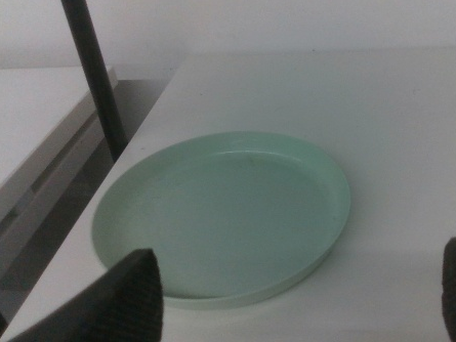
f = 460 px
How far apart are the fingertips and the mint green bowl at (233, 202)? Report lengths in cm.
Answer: 25.2 cm.
